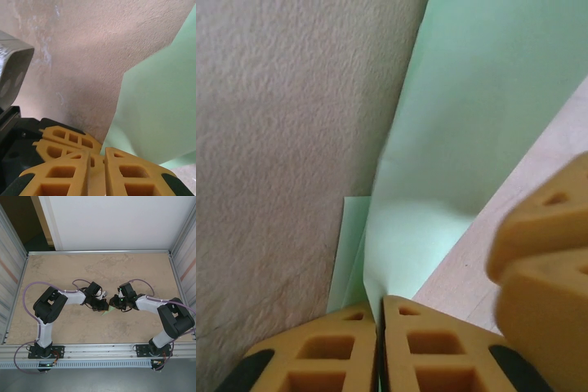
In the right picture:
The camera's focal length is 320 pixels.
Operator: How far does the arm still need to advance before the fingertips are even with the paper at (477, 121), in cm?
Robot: 2.2 centimeters
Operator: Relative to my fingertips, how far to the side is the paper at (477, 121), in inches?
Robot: 1.1 inches to the right
